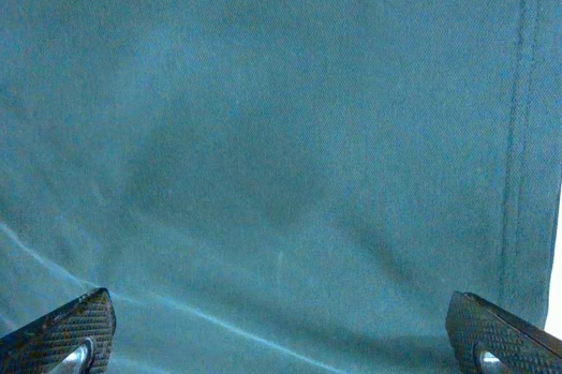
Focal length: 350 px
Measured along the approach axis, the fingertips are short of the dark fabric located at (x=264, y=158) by 90 millimeters.
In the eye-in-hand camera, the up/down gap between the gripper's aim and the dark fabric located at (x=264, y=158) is 9 millimeters up.
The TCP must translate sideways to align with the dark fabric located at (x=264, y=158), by 12 millimeters to the left.
